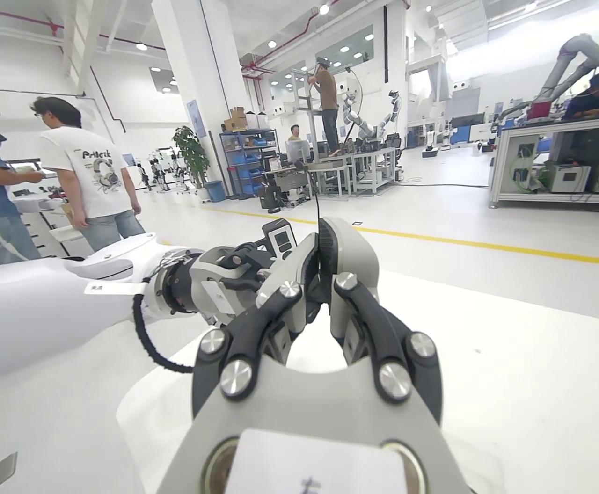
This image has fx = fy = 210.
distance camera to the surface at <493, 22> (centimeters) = 474
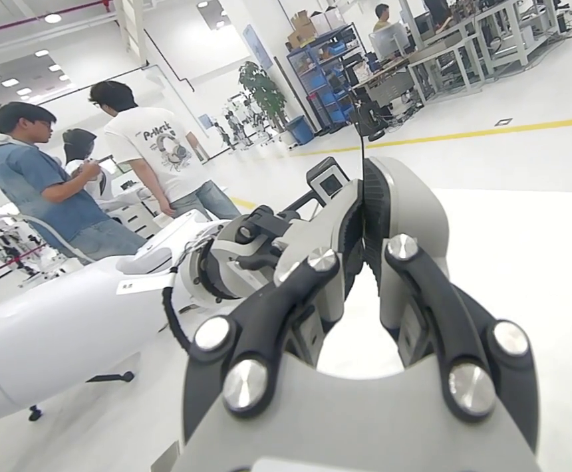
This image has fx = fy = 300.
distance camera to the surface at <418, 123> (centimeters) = 321
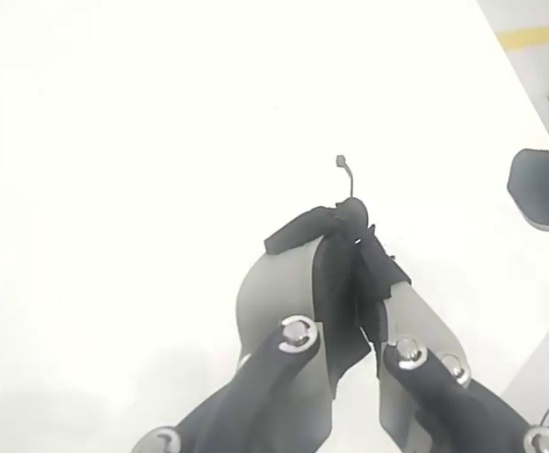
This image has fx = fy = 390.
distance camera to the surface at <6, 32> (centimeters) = 36
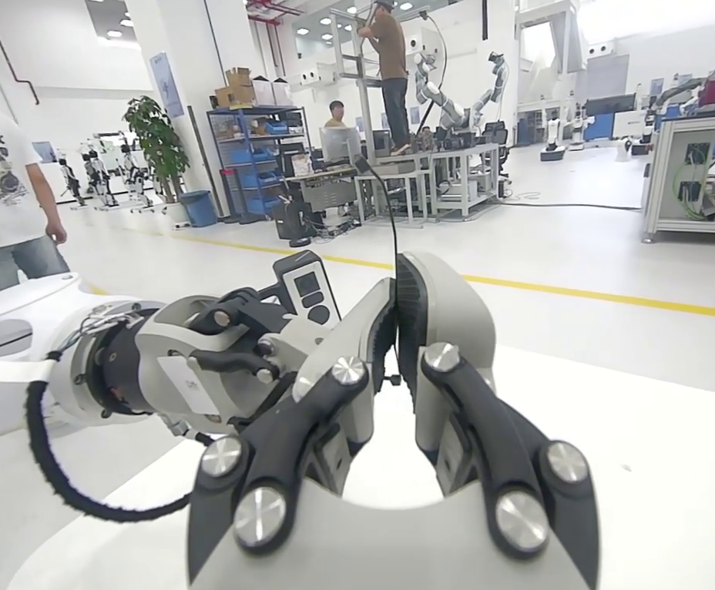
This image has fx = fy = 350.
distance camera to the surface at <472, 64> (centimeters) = 499
